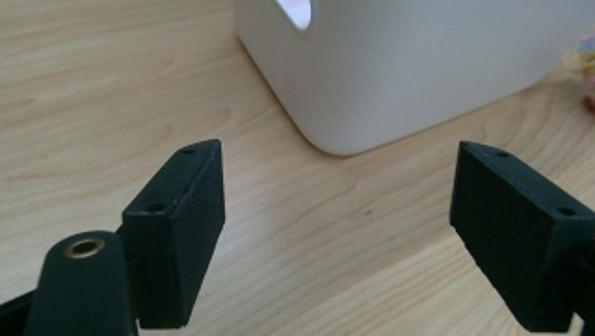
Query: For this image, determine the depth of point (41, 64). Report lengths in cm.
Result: 28.8 cm
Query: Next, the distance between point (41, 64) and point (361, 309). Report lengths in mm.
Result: 276 mm
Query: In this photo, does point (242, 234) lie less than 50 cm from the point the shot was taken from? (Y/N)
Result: Y
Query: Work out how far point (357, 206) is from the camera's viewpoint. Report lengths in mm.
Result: 267 mm
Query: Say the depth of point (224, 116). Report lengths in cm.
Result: 28.9 cm
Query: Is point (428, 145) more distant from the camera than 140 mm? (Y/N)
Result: Y
